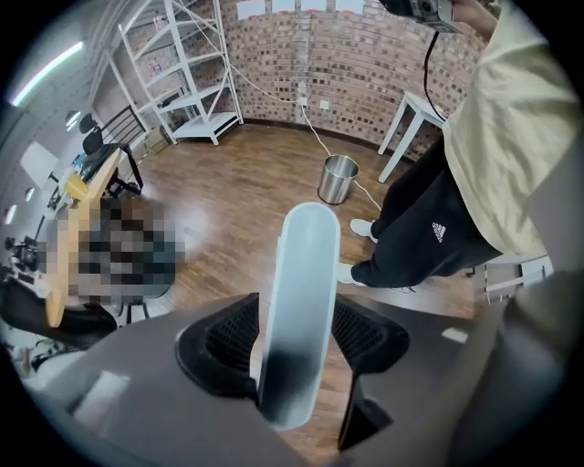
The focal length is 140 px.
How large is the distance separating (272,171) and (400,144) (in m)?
1.097

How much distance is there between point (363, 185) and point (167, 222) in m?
1.791

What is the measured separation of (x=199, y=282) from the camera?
0.778 meters

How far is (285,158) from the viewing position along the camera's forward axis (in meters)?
1.280

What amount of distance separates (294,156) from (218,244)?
1068 mm

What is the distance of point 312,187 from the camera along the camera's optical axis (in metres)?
1.119

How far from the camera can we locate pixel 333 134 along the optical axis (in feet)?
4.709

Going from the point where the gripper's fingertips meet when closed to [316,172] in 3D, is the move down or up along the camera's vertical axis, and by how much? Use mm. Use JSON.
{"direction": "up", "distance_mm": 561}

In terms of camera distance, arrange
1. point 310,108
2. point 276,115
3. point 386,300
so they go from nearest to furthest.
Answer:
1. point 386,300
2. point 310,108
3. point 276,115

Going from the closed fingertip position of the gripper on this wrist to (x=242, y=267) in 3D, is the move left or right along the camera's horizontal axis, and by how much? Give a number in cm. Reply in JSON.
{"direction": "left", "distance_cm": 34.5}

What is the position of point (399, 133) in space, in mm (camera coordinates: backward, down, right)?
(-1101, -1027, 1118)

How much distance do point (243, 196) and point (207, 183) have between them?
0.437m

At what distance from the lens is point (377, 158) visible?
1343mm

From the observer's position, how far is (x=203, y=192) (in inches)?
43.05

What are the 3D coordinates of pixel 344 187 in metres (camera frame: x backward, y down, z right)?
(-0.875, -0.277, 0.328)

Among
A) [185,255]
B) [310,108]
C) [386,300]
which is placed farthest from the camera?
[310,108]

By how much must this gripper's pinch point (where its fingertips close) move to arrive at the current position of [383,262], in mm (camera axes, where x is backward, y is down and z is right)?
(-329, 67, 308)

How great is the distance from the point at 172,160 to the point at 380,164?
2551mm

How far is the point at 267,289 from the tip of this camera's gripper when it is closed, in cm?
76.0

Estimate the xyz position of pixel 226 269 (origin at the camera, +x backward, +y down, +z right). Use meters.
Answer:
(-0.823, 0.265, -0.443)

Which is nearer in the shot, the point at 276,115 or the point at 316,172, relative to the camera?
the point at 316,172

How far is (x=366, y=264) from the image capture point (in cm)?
61.4

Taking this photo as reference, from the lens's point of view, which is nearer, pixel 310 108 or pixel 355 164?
pixel 355 164

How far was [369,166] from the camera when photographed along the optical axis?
1272mm

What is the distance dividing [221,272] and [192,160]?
1.386 metres

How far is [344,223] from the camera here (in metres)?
0.979

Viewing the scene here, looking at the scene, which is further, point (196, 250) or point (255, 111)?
point (255, 111)
